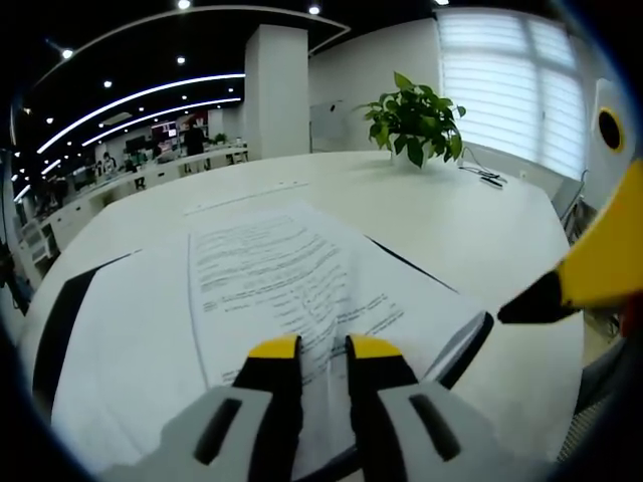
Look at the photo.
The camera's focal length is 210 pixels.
**Question:** Which one's nearer, the spot at pixel x=364, y=243 or the spot at pixel x=217, y=310? Answer in a sentence.
**Answer:** Comparing the spot at pixel x=364, y=243 with the spot at pixel x=217, y=310, the nearer to the camera is the spot at pixel x=217, y=310.

**Question:** Which one's nearer, the spot at pixel x=325, y=60 or the spot at pixel x=466, y=343? Answer in a sentence.
**Answer:** Comparing the spot at pixel x=325, y=60 with the spot at pixel x=466, y=343, the nearer to the camera is the spot at pixel x=466, y=343.

**Question:** Which one's nearer, the spot at pixel x=429, y=138 or the spot at pixel x=176, y=127? Answer in a sentence.
**Answer:** Comparing the spot at pixel x=429, y=138 with the spot at pixel x=176, y=127, the nearer to the camera is the spot at pixel x=429, y=138.

**Question:** Range to the spot at pixel x=303, y=137? No need to be exact. Answer in a sentence.
**Answer:** The distance from the camera to the spot at pixel x=303, y=137 is 107 in.

**Question:** Distance of the spot at pixel x=176, y=127 relative to the spot at pixel x=466, y=343? No need to be exact. Answer in a sentence.
**Answer:** The direct distance between the spot at pixel x=466, y=343 and the spot at pixel x=176, y=127 works out to 212 in.

**Question:** What's the as-the-crow-flies distance from the spot at pixel x=429, y=138 to the spot at pixel x=303, y=137? No need to be exact. Answer in a sentence.
**Answer:** A string stretched from the spot at pixel x=429, y=138 to the spot at pixel x=303, y=137 would measure 98 in.

**Question:** Length of the straight line joining the spot at pixel x=364, y=243 and the spot at pixel x=325, y=60? No need to be exact. Answer in a sentence.
**Answer:** Measured point to point, the spot at pixel x=364, y=243 and the spot at pixel x=325, y=60 are 161 in apart.

